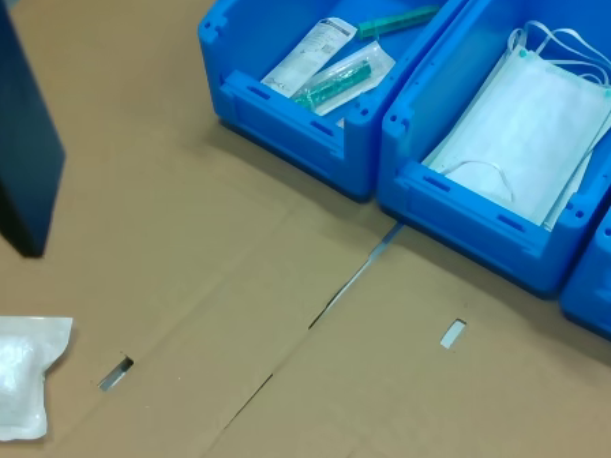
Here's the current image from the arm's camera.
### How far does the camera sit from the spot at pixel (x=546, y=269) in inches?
22.6

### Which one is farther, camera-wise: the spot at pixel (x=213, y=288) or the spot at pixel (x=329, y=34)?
spot at pixel (x=329, y=34)

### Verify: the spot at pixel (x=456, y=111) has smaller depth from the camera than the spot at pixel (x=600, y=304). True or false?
false

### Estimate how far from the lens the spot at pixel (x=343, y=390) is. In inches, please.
21.8

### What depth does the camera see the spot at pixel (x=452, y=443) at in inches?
21.1

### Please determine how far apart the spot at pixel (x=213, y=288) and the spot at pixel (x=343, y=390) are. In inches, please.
4.7

